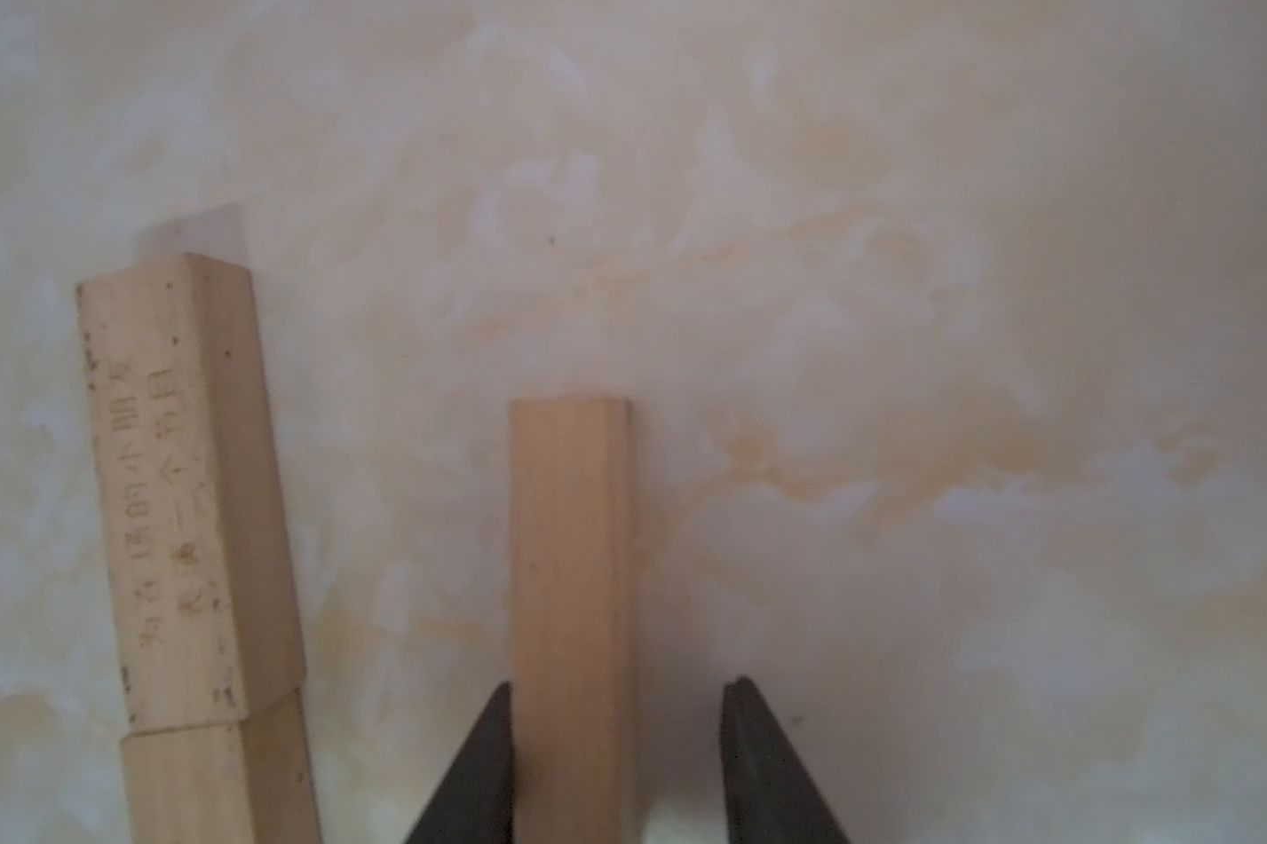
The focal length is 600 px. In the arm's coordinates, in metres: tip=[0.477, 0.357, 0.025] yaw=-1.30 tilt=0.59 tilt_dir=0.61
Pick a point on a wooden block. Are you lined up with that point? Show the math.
Wooden block: pixel (186, 466)
Spot straight below the gripper: (618, 717)
Gap right in the image ≈ -0.075 m
Gap up in the image ≈ 0.036 m
Image right, in the arm's axes = (cos(yaw), sin(yaw)) = (cos(-1.30), sin(-1.30)) = (0.267, -0.964)
Image up, in the arm's axes = (-sin(yaw), cos(yaw)) = (0.964, 0.267)
Move = gap right * image right + gap up * image up = -0.075 * (0.267, -0.964) + 0.036 * (0.964, 0.267) = (0.015, 0.082) m
New position = tip + move = (0.477, 0.357) + (0.015, 0.082) = (0.492, 0.439) m
Length of the move = sqrt(0.015^2 + 0.082^2) = 0.083 m
Lined up (within 0.02 m)? 0.083 >= 0.02, so no
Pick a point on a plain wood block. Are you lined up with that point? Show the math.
Plain wood block: pixel (216, 784)
Spot straight below the gripper: (618, 717)
Gap right in the image ≈ -0.068 m
Gap up in the image ≈ -0.013 m
Image right, in the arm's axes = (cos(yaw), sin(yaw)) = (cos(-1.30), sin(-1.30)) = (0.267, -0.964)
Image up, in the arm's axes = (-sin(yaw), cos(yaw)) = (0.964, 0.267)
Move = gap right * image right + gap up * image up = -0.068 * (0.267, -0.964) + (-0.013) * (0.964, 0.267) = (-0.031, 0.062) m
New position = tip + move = (0.477, 0.357) + (-0.031, 0.062) = (0.446, 0.419) m
Length of the move = sqrt((-0.031)^2 + 0.062^2) = 0.069 m
Lined up (within 0.02 m)? 0.069 >= 0.02, so no
